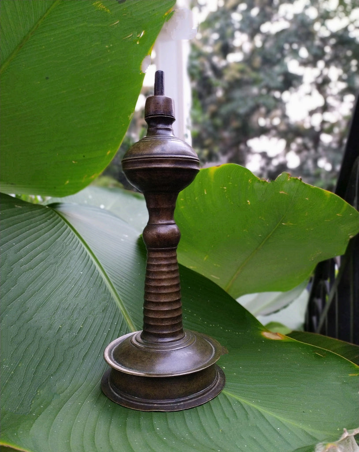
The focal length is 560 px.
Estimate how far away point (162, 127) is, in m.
0.376
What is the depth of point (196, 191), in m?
0.449
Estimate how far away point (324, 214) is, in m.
0.430
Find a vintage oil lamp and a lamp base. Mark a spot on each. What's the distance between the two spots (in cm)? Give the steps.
Vintage oil lamp: pixel (163, 337), depth ≈ 37.4 cm
Lamp base: pixel (162, 372), depth ≈ 34.9 cm
Offset in the image plane ≈ 1.7 cm
Depth offset = 37.4 − 34.9 = 2.5 cm
Total distance = √(offset in the image plane² + depth offset²) = √(1.7² + 2.5²) = 3.0 cm
